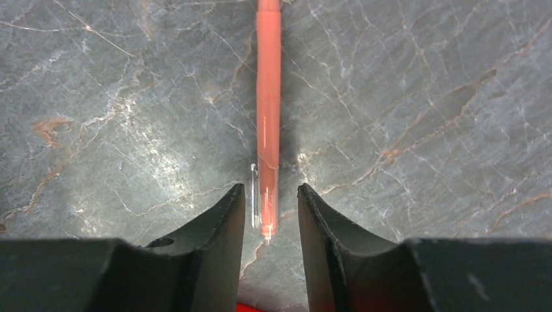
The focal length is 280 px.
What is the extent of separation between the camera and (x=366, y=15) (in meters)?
0.13

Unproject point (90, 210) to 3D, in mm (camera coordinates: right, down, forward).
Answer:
(-104, 31, 158)

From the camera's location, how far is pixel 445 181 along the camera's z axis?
6.93 inches

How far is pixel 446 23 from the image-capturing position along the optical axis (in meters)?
0.14

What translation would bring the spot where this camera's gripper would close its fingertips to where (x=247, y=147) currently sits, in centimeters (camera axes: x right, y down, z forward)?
(-1.3, -2.2, 0.4)

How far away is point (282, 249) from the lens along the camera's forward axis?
0.18m

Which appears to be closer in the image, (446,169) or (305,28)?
(305,28)

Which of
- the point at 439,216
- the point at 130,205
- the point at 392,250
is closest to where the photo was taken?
the point at 392,250

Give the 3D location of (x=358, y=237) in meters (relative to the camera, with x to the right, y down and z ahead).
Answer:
(0.023, 0.022, 0.077)

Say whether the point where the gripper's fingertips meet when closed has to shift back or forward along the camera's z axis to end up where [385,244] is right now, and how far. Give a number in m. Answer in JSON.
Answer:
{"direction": "back", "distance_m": 0.077}

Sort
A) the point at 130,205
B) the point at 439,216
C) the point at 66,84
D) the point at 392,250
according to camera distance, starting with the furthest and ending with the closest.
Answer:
the point at 439,216 → the point at 130,205 → the point at 66,84 → the point at 392,250

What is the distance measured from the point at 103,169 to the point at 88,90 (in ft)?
0.14

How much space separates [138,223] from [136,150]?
0.153 ft

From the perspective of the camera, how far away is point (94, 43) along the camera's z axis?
0.412 ft

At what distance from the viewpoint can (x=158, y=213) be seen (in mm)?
164

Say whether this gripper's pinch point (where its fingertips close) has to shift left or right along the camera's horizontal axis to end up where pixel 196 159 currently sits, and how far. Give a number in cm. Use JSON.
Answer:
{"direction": "left", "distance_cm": 4.1}

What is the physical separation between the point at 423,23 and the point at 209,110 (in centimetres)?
11.4

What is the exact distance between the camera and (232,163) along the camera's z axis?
0.512 feet

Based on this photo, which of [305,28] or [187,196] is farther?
[187,196]

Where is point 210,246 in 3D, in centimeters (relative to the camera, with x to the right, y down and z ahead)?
(-1.6, 2.2, 6.9)

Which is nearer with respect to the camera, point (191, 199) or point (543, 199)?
point (191, 199)

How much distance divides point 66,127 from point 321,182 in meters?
0.14

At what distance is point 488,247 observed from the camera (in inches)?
1.32

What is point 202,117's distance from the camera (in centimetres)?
14.4

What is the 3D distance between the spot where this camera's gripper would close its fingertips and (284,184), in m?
0.02

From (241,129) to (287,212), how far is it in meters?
0.06

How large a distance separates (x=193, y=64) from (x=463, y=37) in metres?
0.14
